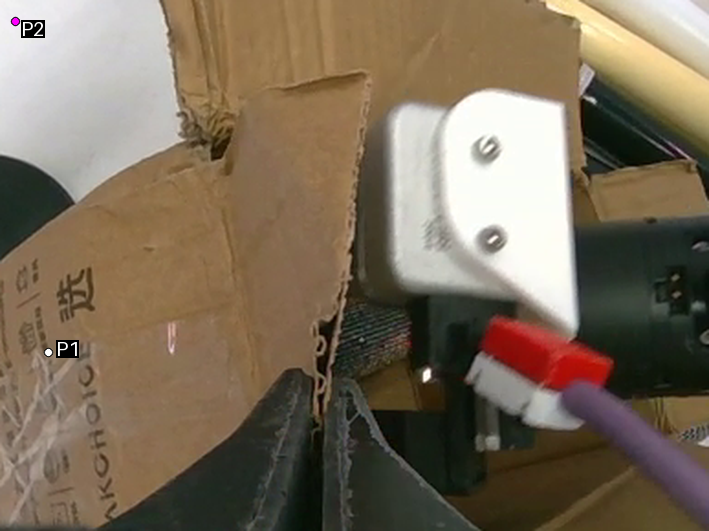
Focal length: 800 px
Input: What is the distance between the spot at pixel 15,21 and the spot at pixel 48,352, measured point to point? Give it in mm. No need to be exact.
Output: 329
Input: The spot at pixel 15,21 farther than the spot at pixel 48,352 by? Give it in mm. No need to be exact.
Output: 262
